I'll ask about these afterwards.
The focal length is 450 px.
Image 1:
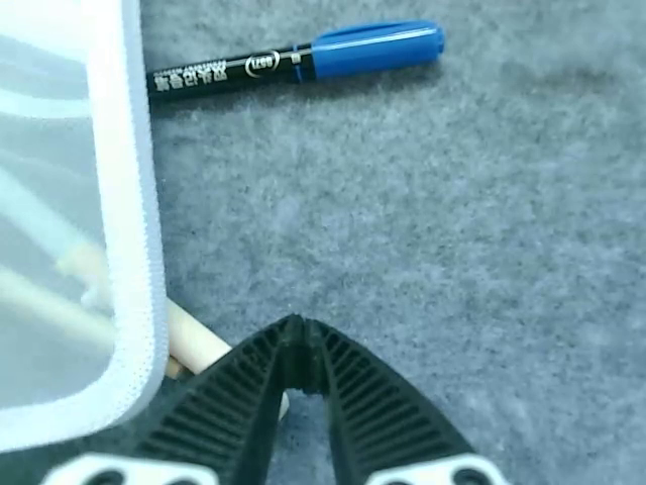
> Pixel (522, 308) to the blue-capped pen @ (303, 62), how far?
Roughly 9.9 cm.
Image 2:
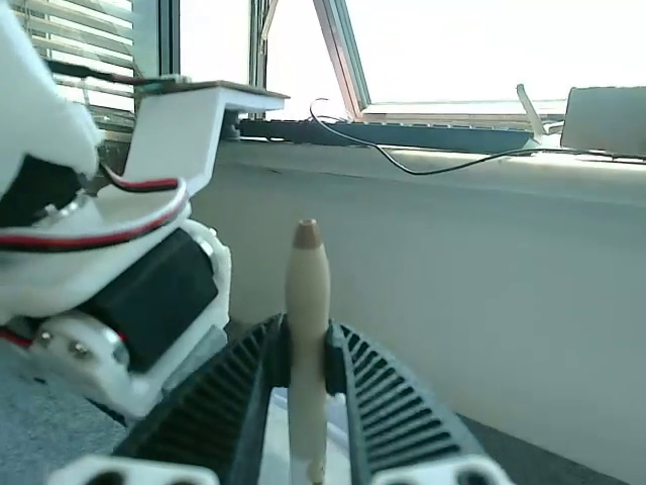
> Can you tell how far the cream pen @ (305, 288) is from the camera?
That's 11.0 cm.
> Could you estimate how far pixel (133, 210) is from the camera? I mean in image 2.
Its depth is about 12.2 cm.
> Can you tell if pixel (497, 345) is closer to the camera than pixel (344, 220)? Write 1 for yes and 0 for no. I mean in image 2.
1
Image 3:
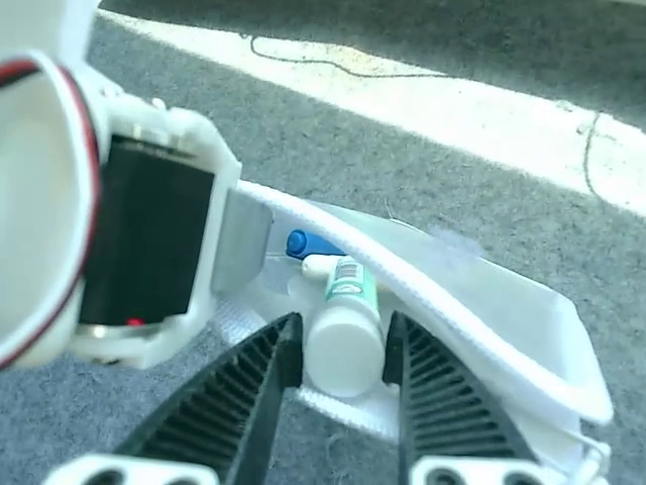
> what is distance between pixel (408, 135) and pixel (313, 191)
Around 8.6 cm, point to point.
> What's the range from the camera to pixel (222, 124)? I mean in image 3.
The camera is 40.7 cm from pixel (222, 124).
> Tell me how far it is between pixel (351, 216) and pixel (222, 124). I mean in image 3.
~15.8 cm
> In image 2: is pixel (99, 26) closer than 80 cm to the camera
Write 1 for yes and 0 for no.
1
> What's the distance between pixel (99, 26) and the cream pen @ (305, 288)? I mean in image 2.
Approximately 68.9 cm.
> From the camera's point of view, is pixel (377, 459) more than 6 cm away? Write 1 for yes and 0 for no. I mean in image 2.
1
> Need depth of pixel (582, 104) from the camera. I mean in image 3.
I'd say 33.2 cm.
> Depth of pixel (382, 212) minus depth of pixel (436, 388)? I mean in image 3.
Around 23.7 cm deeper.
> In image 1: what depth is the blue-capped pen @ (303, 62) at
The camera is 14.1 cm from the blue-capped pen @ (303, 62).
